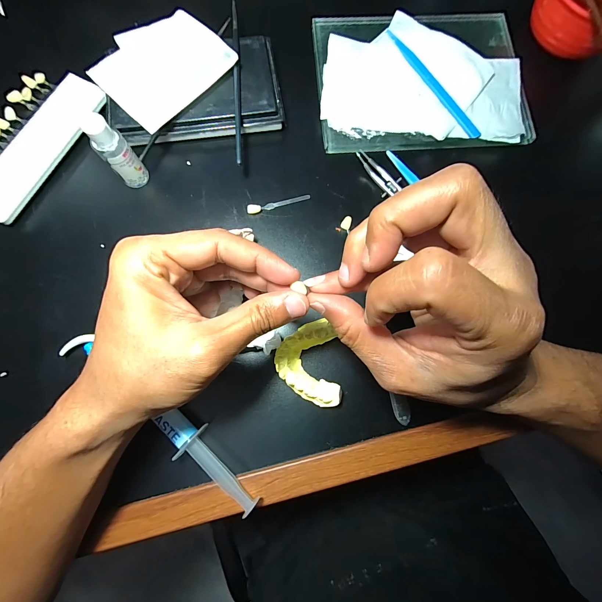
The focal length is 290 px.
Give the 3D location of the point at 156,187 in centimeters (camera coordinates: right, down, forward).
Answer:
(-13.2, -10.4, 26.3)

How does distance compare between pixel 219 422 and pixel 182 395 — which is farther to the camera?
pixel 219 422

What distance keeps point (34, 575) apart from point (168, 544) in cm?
98.2

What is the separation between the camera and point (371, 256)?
0.13 m

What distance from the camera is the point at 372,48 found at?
0.28m

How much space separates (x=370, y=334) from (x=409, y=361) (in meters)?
0.02

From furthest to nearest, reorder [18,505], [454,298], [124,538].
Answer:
[124,538]
[18,505]
[454,298]

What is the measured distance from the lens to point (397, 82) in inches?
10.69

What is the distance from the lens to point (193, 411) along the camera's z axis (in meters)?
0.21

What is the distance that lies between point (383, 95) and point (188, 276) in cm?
25.2

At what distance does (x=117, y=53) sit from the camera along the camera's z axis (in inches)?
10.17

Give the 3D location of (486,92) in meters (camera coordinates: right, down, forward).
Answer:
(0.175, -0.198, 0.273)

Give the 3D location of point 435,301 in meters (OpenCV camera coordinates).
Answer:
(0.047, 0.000, 0.100)

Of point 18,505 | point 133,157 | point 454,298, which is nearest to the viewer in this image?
point 454,298

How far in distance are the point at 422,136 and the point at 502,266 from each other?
0.21 m

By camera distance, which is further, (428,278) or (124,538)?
(124,538)

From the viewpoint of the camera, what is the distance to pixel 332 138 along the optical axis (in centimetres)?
26.9

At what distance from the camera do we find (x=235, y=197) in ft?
0.85

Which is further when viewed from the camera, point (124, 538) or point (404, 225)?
point (124, 538)

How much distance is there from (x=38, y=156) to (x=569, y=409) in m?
0.43

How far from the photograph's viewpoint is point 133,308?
0.14 m

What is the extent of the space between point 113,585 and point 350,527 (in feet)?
3.38

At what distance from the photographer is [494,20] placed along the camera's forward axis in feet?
0.97
